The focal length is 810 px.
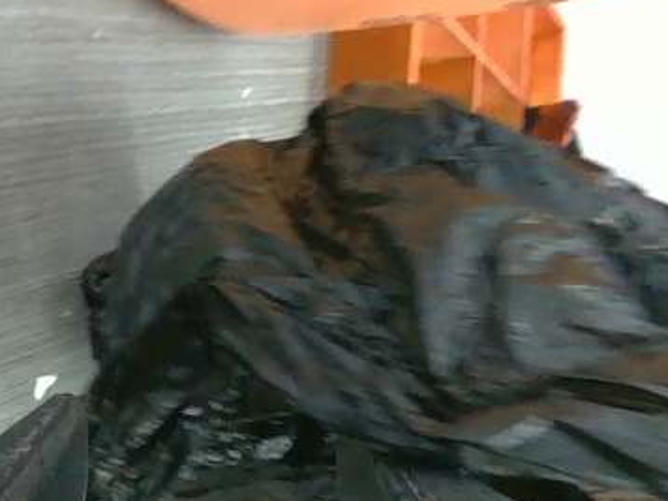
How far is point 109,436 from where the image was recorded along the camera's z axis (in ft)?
0.52

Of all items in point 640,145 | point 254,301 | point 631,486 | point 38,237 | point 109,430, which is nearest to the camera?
point 631,486

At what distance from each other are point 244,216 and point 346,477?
2.10 inches

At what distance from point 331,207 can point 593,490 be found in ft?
0.23

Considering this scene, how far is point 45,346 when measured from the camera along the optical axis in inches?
10.76

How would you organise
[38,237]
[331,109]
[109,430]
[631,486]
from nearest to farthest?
[631,486] < [109,430] < [331,109] < [38,237]

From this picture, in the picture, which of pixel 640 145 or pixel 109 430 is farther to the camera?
pixel 640 145

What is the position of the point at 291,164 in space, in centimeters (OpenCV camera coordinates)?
(-1.0, -1.9, 18.2)

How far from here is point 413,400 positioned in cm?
11.9

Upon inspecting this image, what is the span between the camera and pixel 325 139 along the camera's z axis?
180 millimetres

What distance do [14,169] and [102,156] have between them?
4.2cm

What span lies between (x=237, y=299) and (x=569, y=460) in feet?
0.19

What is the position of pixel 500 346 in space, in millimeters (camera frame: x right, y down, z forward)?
(24, 14, 124)

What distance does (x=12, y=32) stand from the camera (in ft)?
0.86

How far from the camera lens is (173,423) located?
0.15m

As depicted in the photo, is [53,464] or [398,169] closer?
[53,464]

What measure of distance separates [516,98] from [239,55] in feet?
0.82

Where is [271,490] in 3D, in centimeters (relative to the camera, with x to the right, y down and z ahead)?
(-1.3, 4.8, 15.8)

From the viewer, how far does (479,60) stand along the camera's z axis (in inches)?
19.61

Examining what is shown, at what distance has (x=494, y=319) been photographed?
0.13m

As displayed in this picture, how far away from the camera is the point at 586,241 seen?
146 millimetres

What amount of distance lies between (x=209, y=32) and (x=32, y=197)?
124mm
